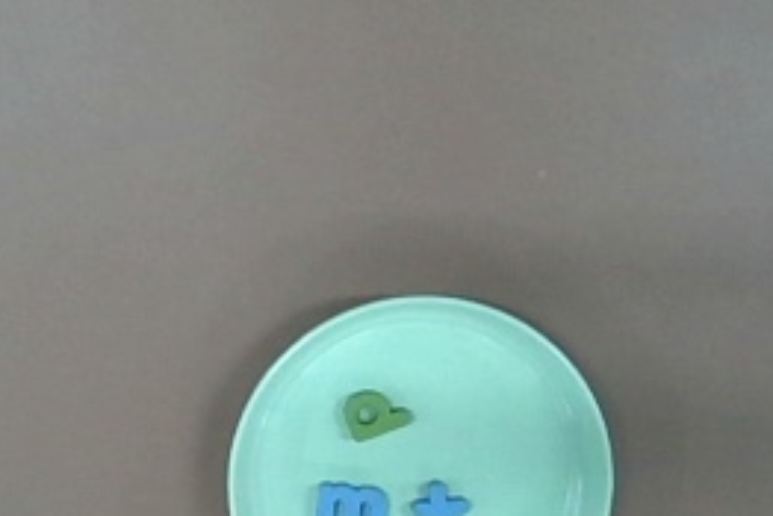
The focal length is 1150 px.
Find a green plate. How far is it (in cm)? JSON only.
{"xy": [420, 479], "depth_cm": 61.6}
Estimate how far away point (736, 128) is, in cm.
59.9
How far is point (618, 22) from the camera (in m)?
0.591
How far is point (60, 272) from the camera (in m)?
0.603
